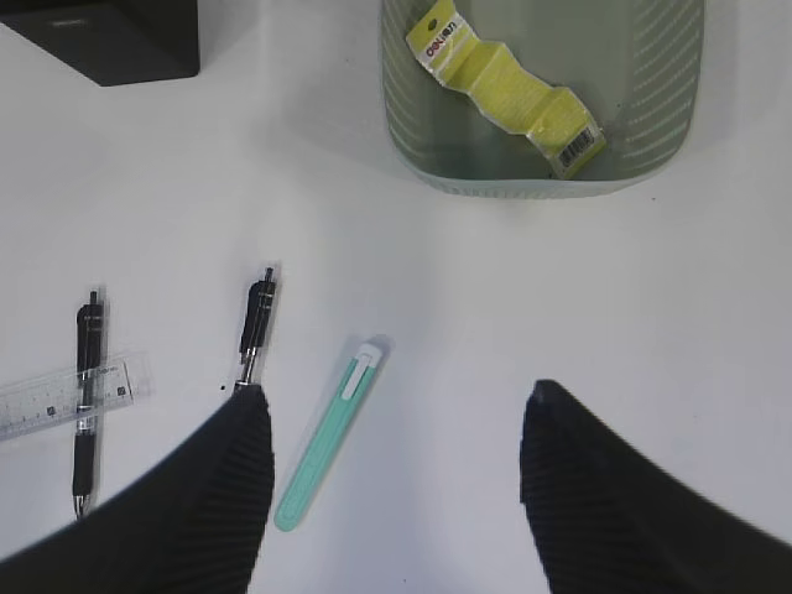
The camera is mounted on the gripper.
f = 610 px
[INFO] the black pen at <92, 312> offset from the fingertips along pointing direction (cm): 26.3
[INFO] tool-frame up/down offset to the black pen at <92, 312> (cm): down 11.7
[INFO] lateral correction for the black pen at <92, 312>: left
